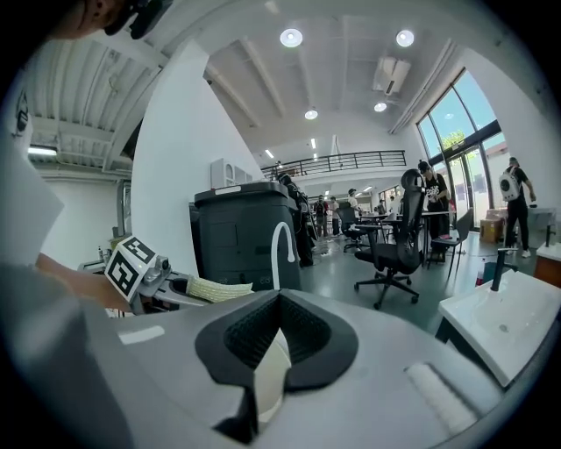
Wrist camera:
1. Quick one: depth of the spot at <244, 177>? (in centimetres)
242.9cm
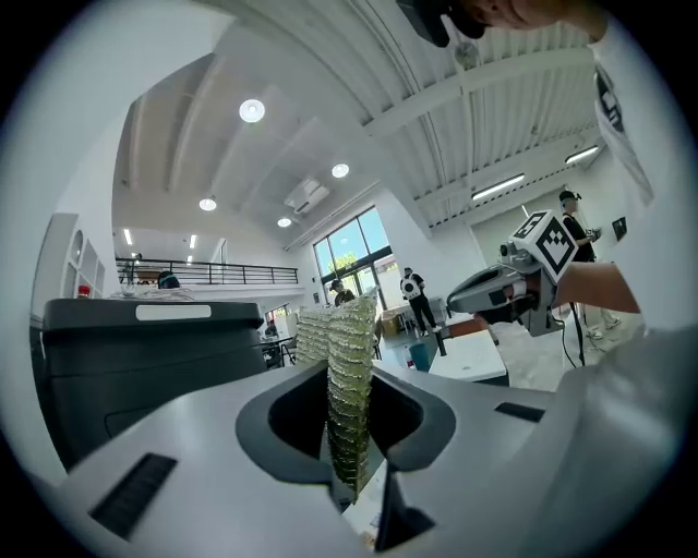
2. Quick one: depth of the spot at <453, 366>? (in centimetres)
76.8cm
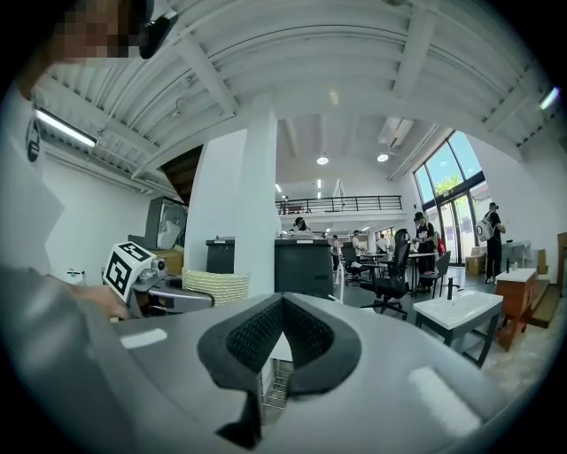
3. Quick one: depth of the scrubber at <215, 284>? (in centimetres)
19.7cm
